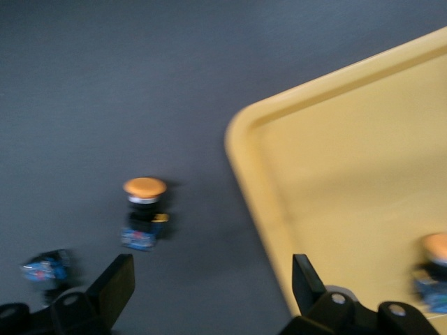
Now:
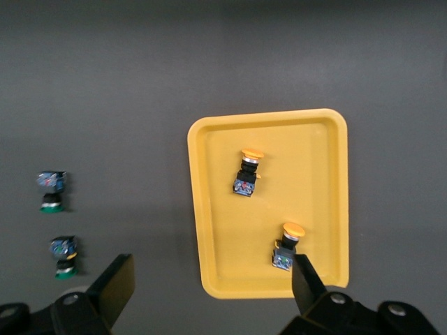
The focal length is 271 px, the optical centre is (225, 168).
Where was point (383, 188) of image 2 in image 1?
out of view
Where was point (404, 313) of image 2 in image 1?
on the gripper
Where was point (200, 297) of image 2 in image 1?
out of view
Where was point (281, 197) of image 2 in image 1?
[409, 195]
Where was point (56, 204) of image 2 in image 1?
hidden
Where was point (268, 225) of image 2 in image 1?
[396, 244]
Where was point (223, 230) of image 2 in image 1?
[323, 271]
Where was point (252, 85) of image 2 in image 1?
[314, 21]
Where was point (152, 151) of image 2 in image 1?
[177, 183]
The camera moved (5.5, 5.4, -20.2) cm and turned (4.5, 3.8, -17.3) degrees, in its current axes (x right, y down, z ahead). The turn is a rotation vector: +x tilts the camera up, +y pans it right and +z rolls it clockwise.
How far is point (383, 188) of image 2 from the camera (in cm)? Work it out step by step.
Match in image 1: out of view, so can't triangulate
Estimated depth: about 47.7 cm
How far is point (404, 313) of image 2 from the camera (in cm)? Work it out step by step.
Match in image 1: it moves with the camera, so can't triangulate
Estimated depth: about 9.2 cm
